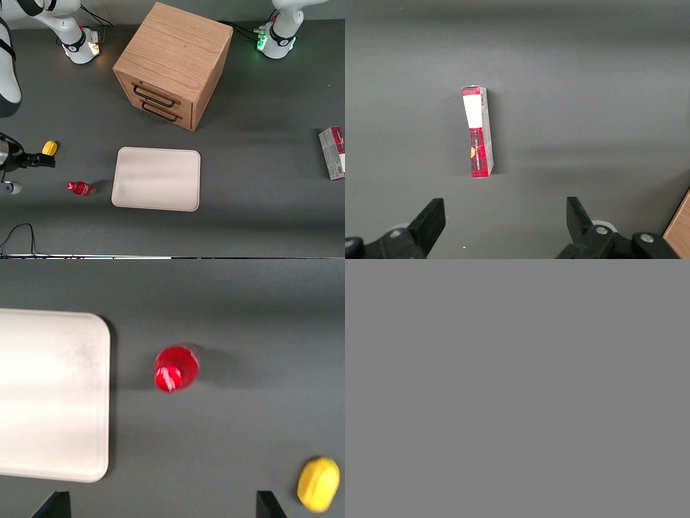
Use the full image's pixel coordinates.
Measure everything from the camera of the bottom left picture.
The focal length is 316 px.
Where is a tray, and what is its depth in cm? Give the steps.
Pixel: (4, 388)
Edges: (5, 474), (15, 310)
Span in pixels = √((15 − 5)² + (474 − 310)²) = 164 px
Physical span ≈ 26.8 cm
Depth = focal length × physical span / span in pixels = 316 × 26.8 / 164 = 51.6 cm
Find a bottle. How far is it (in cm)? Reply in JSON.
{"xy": [177, 368], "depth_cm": 29.9}
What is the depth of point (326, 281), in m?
0.440
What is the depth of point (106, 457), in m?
0.501
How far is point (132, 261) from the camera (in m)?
0.449
